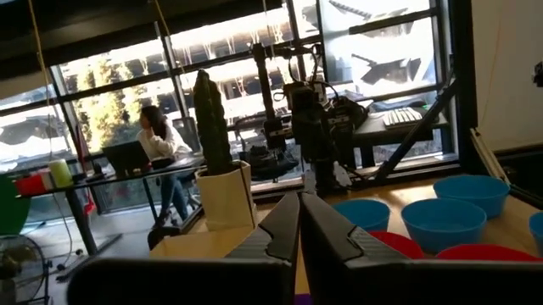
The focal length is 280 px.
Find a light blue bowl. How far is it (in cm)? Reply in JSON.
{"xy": [445, 221], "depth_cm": 48.2}
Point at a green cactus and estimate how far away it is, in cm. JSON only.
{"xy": [208, 105], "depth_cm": 60.3}
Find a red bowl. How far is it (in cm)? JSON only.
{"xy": [396, 241], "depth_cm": 40.7}
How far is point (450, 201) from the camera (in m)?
0.480
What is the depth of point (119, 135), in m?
3.367
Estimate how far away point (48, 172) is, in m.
2.118
